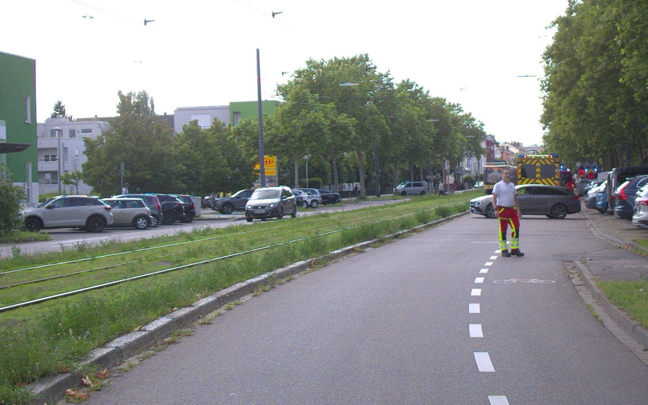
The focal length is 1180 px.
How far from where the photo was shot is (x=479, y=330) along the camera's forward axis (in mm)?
11713

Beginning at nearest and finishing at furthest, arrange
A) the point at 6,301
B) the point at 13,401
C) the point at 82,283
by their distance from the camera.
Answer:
the point at 13,401
the point at 6,301
the point at 82,283

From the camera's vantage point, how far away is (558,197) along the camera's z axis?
49.4 meters

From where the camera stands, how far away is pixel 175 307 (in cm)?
1289

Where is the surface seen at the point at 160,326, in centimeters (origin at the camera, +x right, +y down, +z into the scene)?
(-158, 120, 1145)

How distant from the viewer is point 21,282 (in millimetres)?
19268

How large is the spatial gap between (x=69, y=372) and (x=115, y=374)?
0.75m

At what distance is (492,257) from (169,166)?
54.2m

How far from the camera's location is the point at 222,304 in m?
13.8

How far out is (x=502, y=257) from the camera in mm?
23217

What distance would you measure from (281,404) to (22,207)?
34.2 metres

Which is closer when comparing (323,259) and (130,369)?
(130,369)

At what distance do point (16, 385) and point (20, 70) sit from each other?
200 feet

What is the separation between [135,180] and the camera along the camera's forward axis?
76541 mm

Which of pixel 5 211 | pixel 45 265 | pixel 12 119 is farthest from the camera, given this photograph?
pixel 12 119

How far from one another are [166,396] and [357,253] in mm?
15815

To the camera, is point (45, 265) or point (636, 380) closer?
point (636, 380)

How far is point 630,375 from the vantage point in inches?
355

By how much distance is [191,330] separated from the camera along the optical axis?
11981mm

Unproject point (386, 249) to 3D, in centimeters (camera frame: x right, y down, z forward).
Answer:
(137, 102, 2563)

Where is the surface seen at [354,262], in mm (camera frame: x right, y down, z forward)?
(557, 1098, 21668)

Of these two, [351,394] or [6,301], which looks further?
[6,301]

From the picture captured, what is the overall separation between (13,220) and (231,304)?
28840mm
